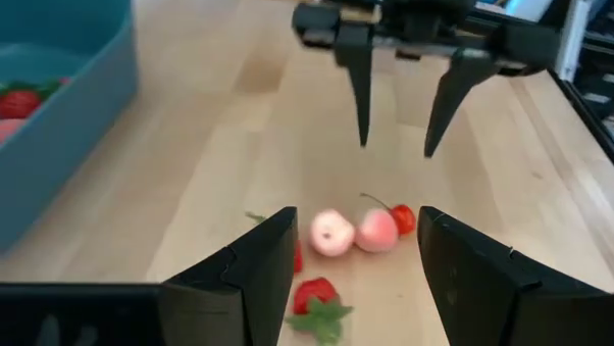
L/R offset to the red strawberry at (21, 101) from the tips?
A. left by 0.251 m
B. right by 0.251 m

A. left by 0.251 m

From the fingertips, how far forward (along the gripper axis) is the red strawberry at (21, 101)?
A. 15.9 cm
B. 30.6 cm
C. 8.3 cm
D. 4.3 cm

A. 15.9 cm

